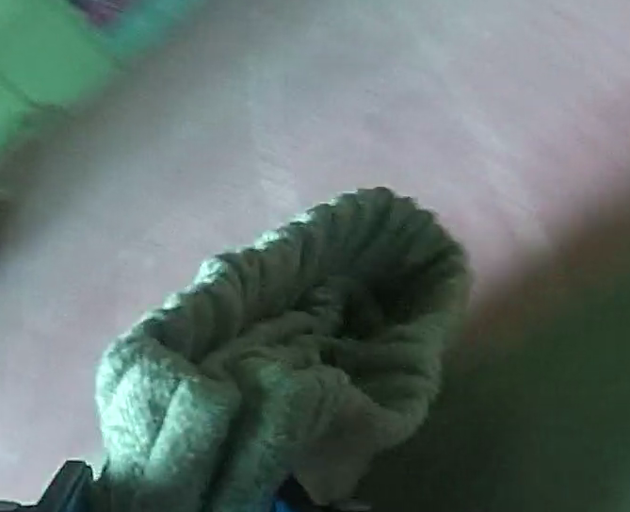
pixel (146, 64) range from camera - 1.23 meters
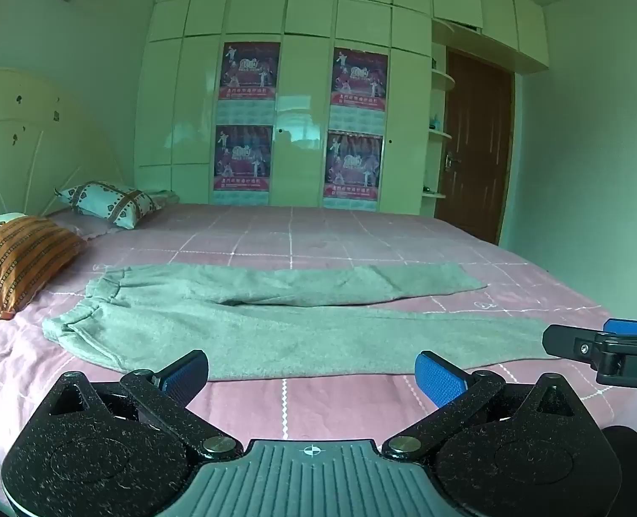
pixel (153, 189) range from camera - 2.02 meters
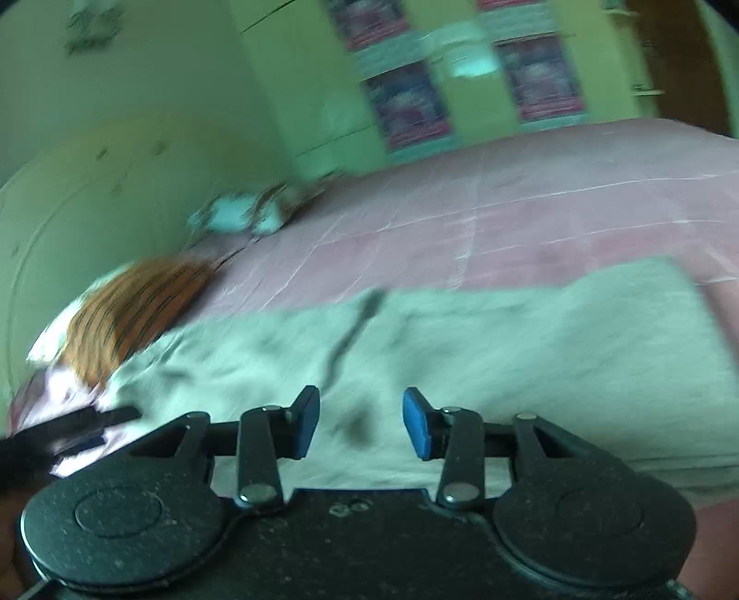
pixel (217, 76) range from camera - 1.42 meters
